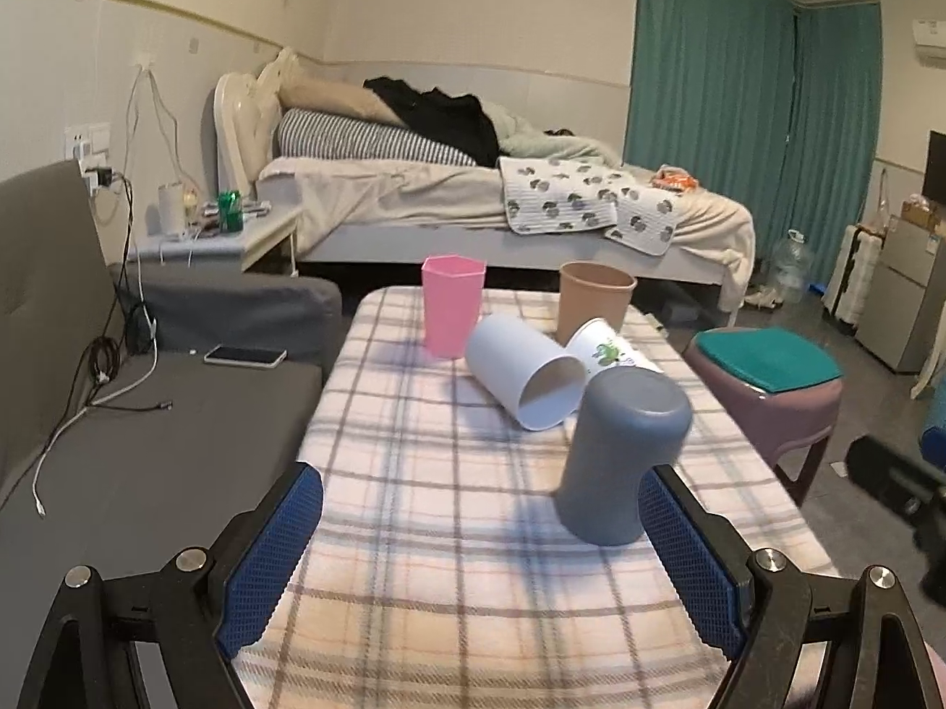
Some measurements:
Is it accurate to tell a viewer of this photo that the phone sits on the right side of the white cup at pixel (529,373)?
no

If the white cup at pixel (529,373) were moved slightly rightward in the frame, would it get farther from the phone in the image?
yes

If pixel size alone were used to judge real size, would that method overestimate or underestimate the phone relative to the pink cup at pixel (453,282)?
underestimate

